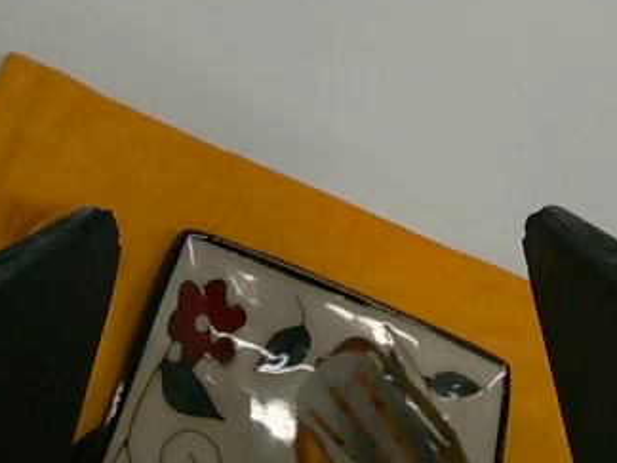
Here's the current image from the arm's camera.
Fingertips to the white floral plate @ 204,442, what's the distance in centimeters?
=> 22.7
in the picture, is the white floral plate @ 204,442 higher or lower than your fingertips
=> lower
